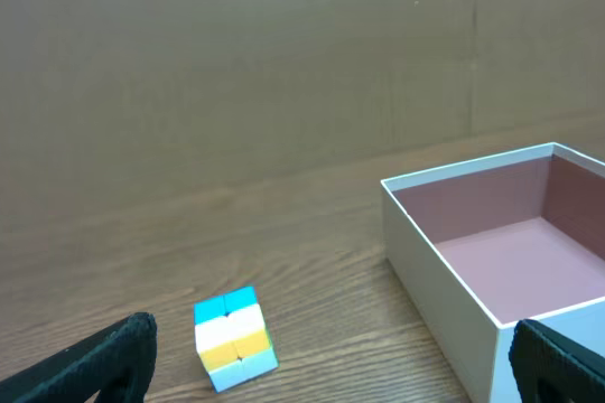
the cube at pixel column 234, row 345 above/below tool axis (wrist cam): down 13 cm
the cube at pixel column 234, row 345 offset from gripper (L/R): left 7 cm
